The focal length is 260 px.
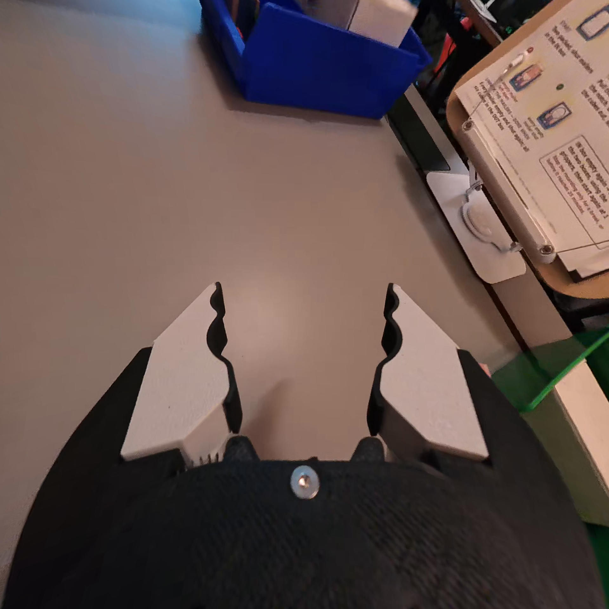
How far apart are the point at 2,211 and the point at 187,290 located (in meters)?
0.138

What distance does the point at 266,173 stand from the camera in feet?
1.020

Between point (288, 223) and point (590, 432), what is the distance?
417 mm

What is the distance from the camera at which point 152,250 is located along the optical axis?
0.224m

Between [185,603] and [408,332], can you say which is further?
[408,332]

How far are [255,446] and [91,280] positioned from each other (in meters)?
0.182

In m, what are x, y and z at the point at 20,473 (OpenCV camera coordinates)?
(-0.165, 0.098, 0.148)

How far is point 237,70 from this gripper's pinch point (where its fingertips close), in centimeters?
31.6

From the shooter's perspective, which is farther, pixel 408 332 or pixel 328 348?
pixel 328 348

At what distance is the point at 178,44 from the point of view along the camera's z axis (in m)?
0.327

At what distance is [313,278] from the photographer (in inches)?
11.17

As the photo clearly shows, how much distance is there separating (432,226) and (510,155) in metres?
0.122

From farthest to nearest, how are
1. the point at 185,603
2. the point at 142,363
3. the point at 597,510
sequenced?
the point at 597,510, the point at 142,363, the point at 185,603

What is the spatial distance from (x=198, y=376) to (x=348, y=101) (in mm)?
483

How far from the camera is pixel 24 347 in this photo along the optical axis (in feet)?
0.552

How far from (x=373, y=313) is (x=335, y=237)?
105mm

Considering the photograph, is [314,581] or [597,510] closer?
[314,581]

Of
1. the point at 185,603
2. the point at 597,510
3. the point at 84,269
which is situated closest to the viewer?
the point at 185,603

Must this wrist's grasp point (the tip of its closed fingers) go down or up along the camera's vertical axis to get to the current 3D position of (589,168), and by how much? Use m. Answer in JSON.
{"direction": "up", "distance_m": 0.140}

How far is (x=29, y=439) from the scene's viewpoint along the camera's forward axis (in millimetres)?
155

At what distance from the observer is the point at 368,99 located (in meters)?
0.412

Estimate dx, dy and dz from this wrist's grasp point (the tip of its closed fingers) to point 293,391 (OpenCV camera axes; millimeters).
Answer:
(-10, 93, 77)

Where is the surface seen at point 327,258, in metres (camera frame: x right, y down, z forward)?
(0.027, -0.054, 0.301)

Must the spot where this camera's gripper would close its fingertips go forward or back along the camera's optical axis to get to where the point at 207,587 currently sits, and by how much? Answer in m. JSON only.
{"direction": "back", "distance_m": 0.115}

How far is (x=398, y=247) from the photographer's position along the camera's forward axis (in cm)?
36.1

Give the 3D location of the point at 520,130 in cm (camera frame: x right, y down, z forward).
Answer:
(27.1, -21.8, 32.0)

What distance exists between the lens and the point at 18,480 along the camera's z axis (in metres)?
0.147
